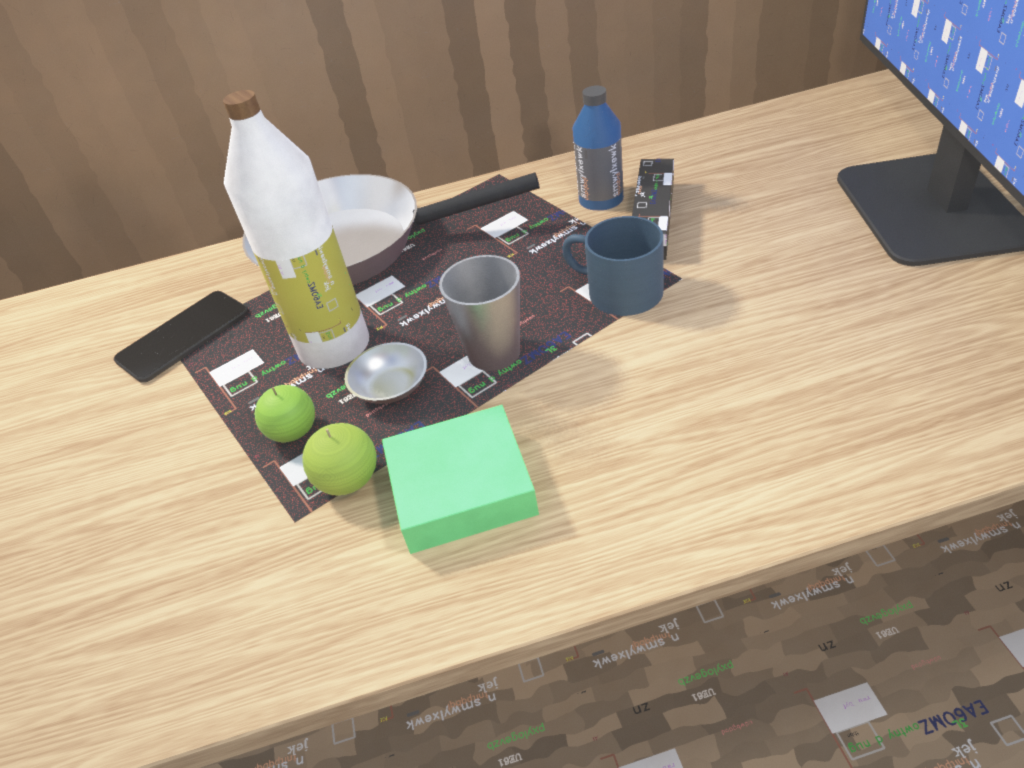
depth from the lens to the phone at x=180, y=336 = 1009 millimetres
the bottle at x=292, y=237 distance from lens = 817 millimetres
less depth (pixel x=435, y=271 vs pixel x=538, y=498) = Pixel x=538, y=498
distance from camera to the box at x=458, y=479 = 743 millimetres
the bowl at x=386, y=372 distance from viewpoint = 914 millimetres
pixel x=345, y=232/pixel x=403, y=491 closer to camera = Pixel x=403, y=491
